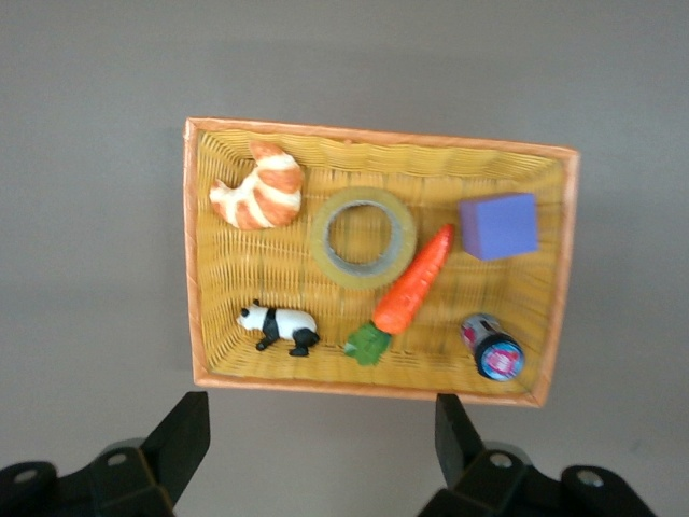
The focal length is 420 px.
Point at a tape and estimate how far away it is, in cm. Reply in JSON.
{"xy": [369, 275], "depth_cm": 45.2}
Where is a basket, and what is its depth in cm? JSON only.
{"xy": [235, 266], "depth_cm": 49.1}
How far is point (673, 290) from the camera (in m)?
0.512
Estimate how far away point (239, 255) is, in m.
0.490
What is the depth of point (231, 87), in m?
0.460
